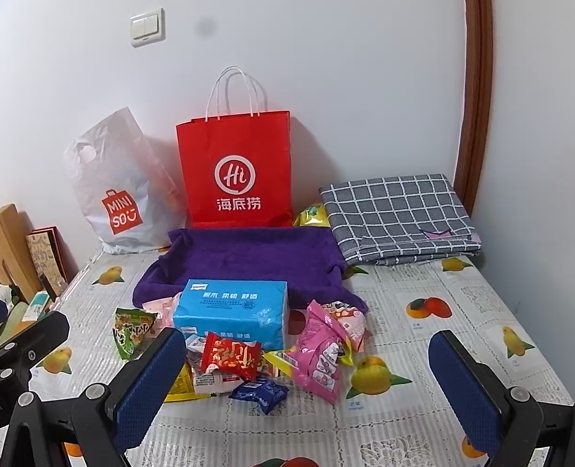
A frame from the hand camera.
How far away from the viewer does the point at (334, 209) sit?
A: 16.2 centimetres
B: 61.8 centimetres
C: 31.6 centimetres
B
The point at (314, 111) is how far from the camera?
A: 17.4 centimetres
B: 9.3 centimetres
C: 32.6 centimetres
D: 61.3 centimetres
D
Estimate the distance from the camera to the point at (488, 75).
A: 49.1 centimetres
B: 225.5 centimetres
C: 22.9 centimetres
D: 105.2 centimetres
A
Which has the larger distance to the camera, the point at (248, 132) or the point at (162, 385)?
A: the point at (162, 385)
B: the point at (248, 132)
B
